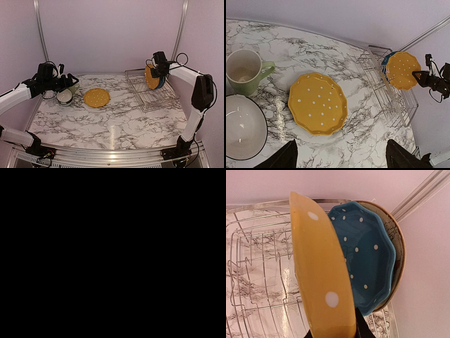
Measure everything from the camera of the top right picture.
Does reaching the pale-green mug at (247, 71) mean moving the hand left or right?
Left
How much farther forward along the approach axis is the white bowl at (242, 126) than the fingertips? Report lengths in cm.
7.8 centimeters
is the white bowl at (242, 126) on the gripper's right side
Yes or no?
No
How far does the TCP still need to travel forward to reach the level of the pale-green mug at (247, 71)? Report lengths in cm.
16.5 centimeters
